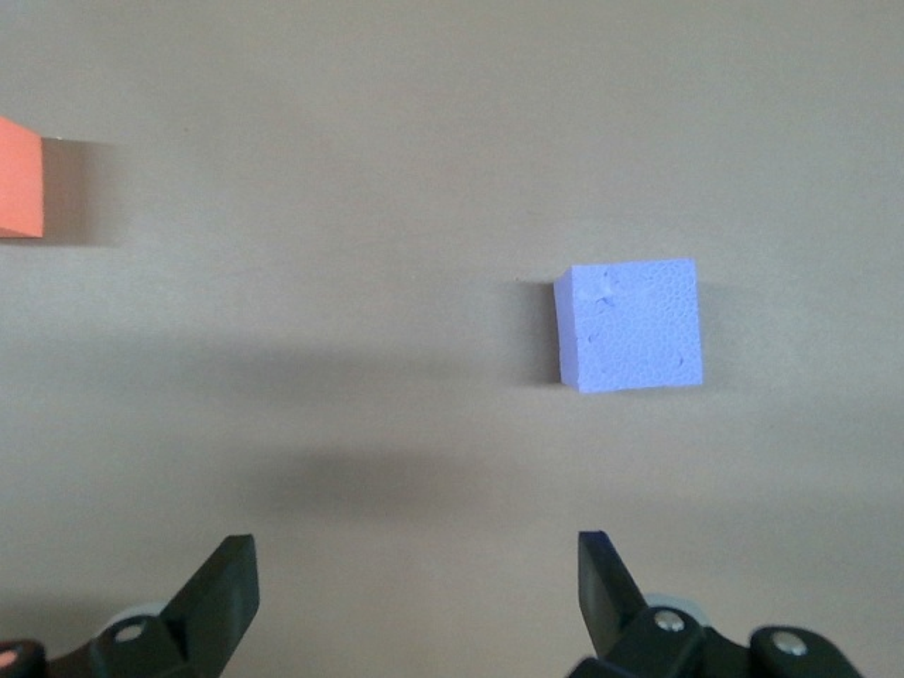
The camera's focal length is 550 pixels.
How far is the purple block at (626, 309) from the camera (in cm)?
26.2
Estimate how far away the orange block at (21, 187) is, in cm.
32.3
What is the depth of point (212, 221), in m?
0.330
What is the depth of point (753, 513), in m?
0.318
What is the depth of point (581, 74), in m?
0.323
